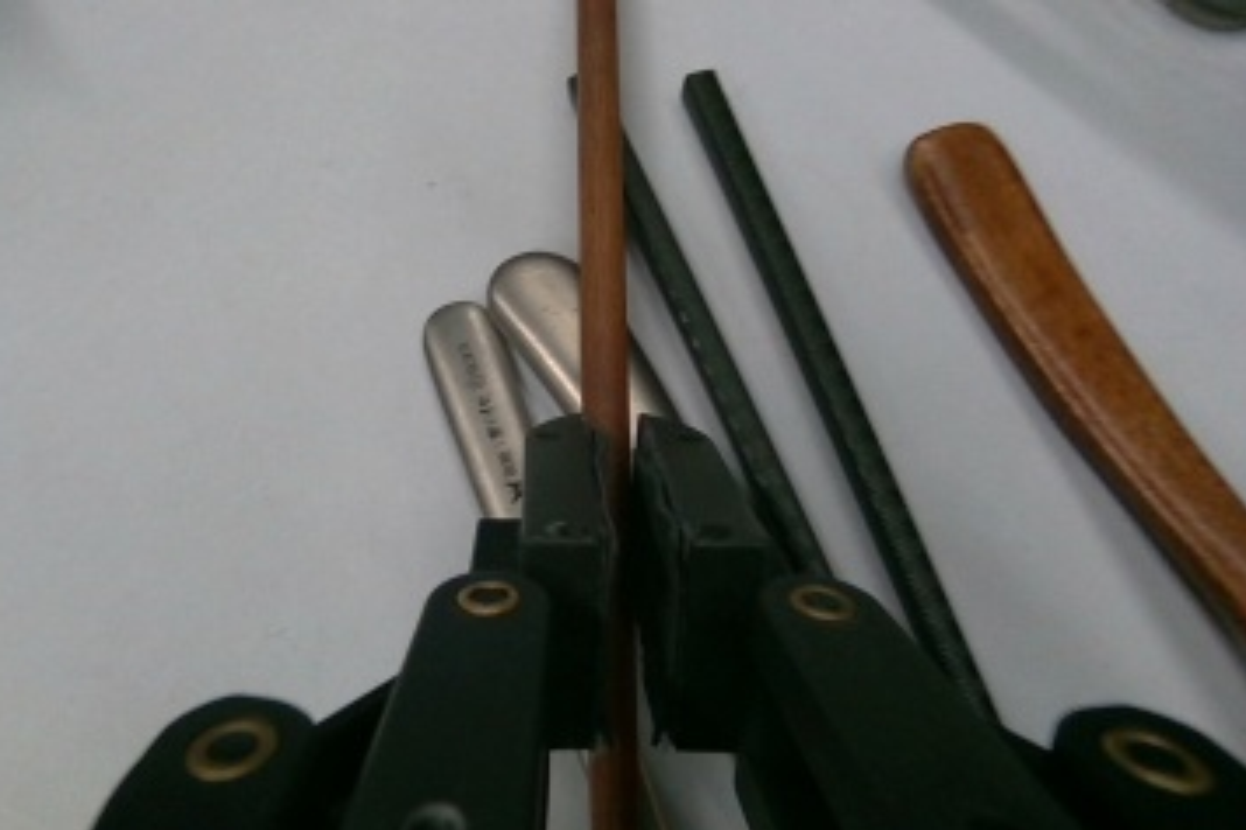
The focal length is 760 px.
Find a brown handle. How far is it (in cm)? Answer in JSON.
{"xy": [1079, 365], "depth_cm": 11.3}
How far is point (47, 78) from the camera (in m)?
0.166
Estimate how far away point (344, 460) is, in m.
0.126
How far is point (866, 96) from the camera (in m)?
0.141
